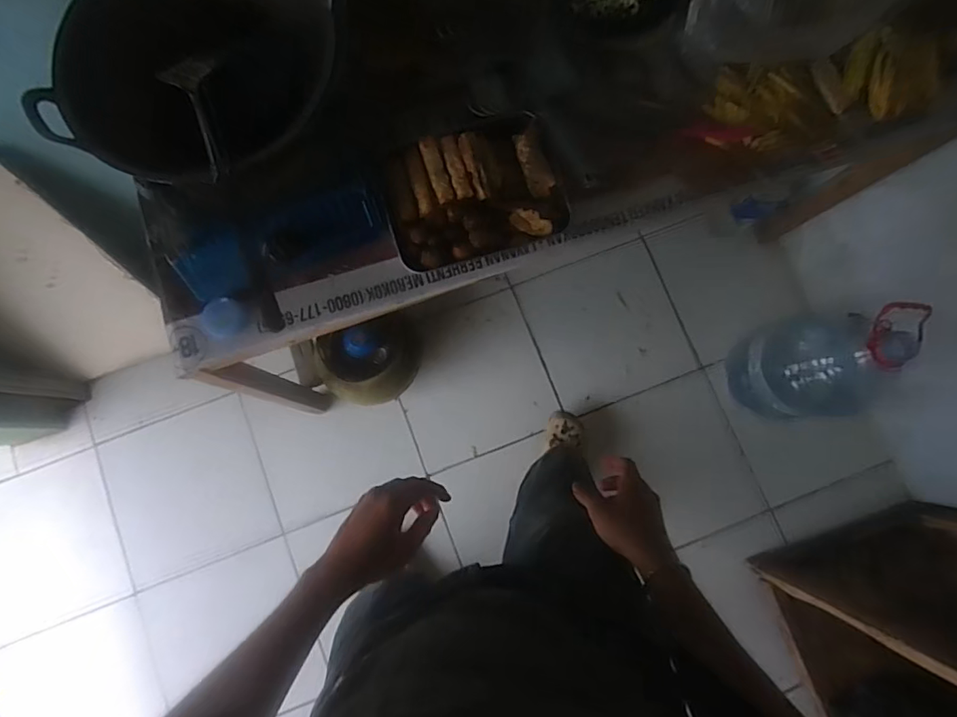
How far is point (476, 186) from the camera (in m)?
0.758
